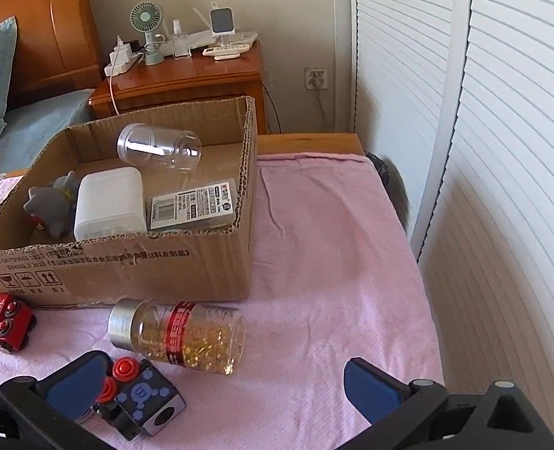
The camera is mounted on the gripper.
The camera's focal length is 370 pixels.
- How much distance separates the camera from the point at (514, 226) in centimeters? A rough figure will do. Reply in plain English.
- Roughly 40 cm from the viewpoint.
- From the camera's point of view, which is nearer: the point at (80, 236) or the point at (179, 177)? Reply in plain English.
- It's the point at (80, 236).
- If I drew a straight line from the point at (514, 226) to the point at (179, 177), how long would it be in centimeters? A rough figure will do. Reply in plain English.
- Best guess: 41 cm.
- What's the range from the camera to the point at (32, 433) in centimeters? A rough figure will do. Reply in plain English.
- About 6 cm.
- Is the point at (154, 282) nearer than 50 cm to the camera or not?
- yes
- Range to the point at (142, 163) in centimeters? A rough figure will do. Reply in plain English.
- Looks like 41 cm.
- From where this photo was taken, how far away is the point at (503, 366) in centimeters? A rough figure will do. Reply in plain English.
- About 41 cm from the camera.
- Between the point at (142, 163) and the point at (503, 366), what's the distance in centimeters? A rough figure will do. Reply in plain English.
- About 53 cm, straight-line.
